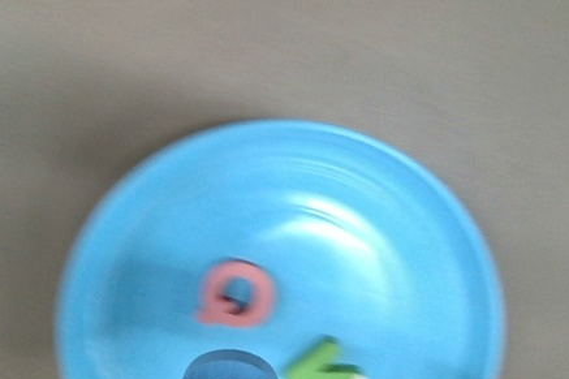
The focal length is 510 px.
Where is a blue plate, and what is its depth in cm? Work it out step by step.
Pixel: (378, 262)
Opposite edges: (65, 272), (503, 315)
Apparent span = sqrt((503 - 65)**2 + (315 - 272)**2) = 440 px
Physical span ~ 19.4 cm
Distance from the camera = focal length * physical span / apparent span = 510 * 19.4 / 440 = 22.5 cm
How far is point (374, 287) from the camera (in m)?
0.240
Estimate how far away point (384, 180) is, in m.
0.222
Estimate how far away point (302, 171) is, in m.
0.224
